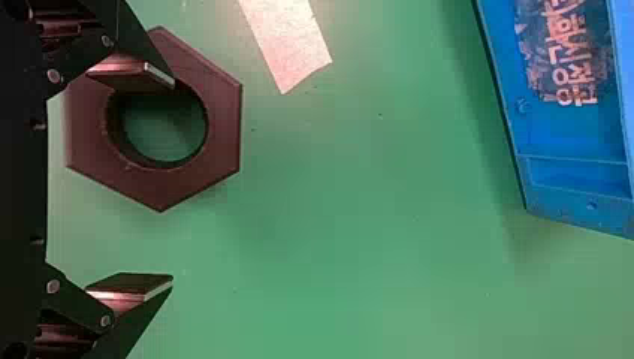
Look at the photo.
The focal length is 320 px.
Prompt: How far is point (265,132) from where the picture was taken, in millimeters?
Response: About 242 mm from the camera.

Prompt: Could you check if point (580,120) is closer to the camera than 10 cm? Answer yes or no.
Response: no

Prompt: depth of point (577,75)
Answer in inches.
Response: Point (577,75) sits about 10.0 in away.

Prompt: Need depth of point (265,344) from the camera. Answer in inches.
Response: It's 10.6 in away.

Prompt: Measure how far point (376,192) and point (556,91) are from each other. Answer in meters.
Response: roughly 0.176 m

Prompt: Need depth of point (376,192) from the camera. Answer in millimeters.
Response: Estimated at 284 mm.

